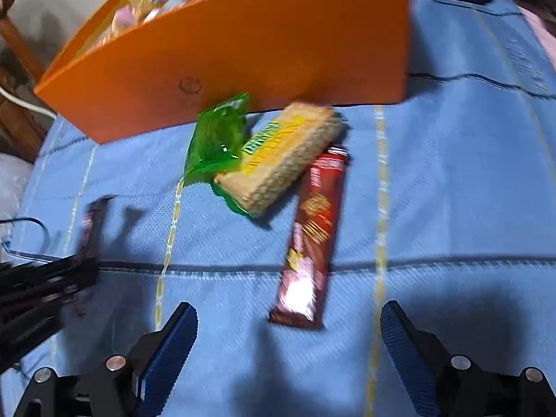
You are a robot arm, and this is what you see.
Which would the camera see as farther away: the orange box at (243,49) or the green packet at (217,139)?
Answer: It's the green packet.
how far away is the yellow biscuit pack at (284,155) from the green packet at (217,139)
No need to be exact.
Answer: approx 2 inches
Estimate the distance between the camera and the red-brown wafer bar at (314,238). No need to be exact.
Answer: Estimated at 7 inches.
What's the as-the-crow-flies distance from the red-brown wafer bar at (314,238) to the orange box at (243,49)? No need to be exact.
Answer: Straight line: 5 inches.
